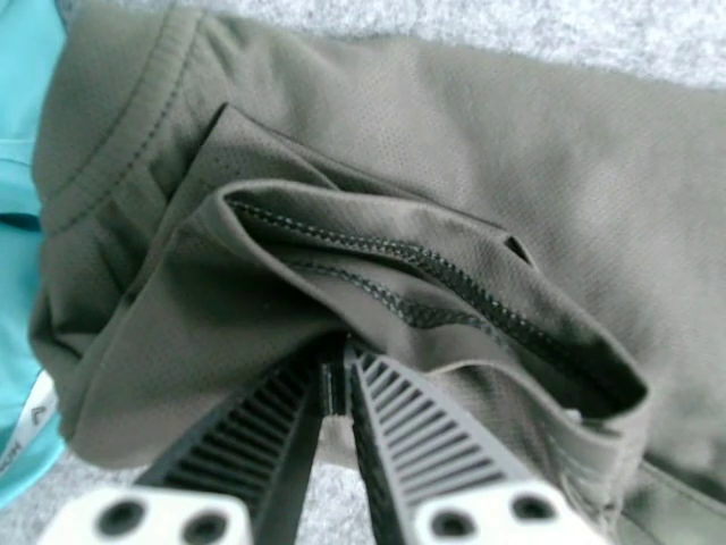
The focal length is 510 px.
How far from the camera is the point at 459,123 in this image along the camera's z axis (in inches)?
5.79

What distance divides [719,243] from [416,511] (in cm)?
12.9

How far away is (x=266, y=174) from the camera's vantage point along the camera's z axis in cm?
12.8

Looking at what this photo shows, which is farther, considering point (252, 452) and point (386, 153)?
point (386, 153)

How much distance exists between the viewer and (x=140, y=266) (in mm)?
128

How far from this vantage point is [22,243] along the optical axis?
0.449ft

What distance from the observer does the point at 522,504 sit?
75mm

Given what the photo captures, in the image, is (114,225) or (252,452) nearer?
(252,452)

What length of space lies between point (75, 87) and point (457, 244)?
9.9 centimetres

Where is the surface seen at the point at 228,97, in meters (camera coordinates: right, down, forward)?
(-0.033, -0.043, 0.125)

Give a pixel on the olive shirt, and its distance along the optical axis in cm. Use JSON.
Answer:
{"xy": [511, 170], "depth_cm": 14.7}

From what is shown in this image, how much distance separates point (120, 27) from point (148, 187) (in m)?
0.04

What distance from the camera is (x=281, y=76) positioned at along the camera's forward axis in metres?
0.13

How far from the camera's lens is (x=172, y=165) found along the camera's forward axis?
12.3 cm

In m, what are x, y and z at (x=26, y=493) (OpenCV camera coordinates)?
(-0.097, 0.063, 0.148)

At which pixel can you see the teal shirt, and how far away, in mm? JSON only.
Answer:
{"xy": [20, 114], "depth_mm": 134}

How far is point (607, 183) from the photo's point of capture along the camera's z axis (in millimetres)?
148

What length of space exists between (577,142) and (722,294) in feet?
0.20

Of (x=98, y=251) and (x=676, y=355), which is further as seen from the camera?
(x=676, y=355)
